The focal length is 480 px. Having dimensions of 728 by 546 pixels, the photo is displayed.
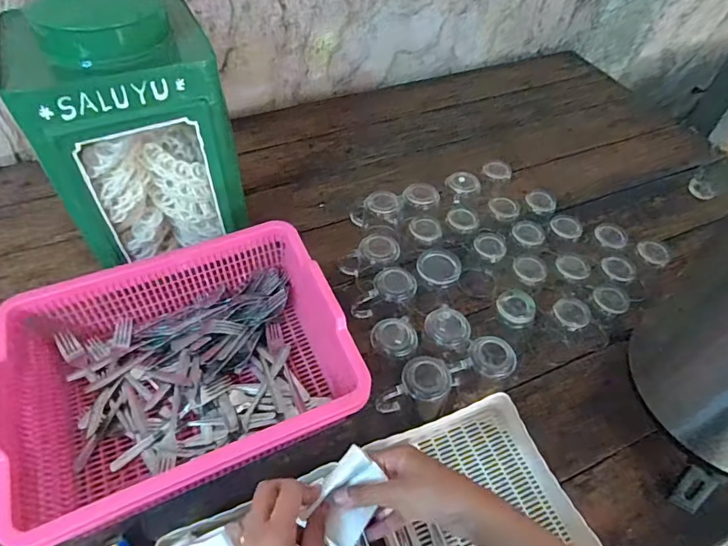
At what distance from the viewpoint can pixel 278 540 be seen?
354 millimetres

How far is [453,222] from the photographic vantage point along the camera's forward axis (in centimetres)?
77.5

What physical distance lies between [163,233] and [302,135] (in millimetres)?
398

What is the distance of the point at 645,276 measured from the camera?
2.532 feet

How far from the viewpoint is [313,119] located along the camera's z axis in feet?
3.421

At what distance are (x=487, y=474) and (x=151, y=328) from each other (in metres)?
0.506

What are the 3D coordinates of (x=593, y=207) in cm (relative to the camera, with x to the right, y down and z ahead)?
(44.5, -12.7, 92.0)

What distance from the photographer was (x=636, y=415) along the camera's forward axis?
0.661m

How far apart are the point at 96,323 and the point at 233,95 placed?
25.23 inches

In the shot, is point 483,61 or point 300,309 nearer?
point 300,309

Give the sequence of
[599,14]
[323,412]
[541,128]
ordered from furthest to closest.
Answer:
[599,14] → [541,128] → [323,412]

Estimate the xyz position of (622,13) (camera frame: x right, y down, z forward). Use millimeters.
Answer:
(717, -720, 1308)

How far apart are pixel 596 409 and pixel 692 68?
1.535 meters

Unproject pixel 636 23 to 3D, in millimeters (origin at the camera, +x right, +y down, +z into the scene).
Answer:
(788, -722, 1364)

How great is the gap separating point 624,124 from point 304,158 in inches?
29.01

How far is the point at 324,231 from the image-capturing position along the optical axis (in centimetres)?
87.5

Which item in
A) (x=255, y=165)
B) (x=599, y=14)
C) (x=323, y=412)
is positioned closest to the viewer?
(x=323, y=412)

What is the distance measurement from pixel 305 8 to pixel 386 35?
20.8 cm

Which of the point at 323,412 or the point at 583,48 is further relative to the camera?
the point at 583,48

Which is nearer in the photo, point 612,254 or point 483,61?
point 612,254

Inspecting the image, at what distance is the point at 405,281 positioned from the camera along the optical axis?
703 mm

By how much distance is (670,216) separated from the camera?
94.9 cm

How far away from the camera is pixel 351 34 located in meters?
1.083
